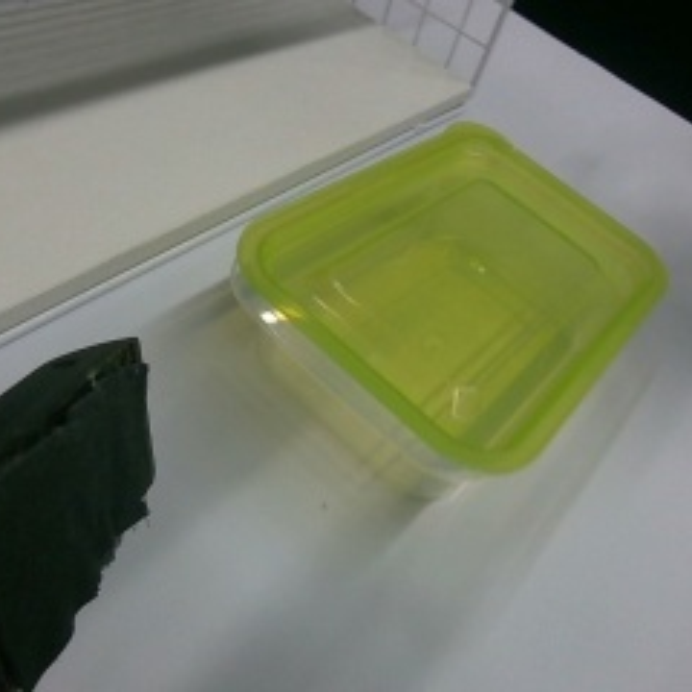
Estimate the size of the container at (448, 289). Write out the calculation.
Physical size ≈ 11.1 cm
Opposite edges: (304, 196), (576, 405)
Size in pixels = √((576 - 304)² + (405 - 196)²) = 343 px
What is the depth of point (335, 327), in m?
0.243
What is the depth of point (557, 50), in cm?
49.3
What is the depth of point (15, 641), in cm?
6.1
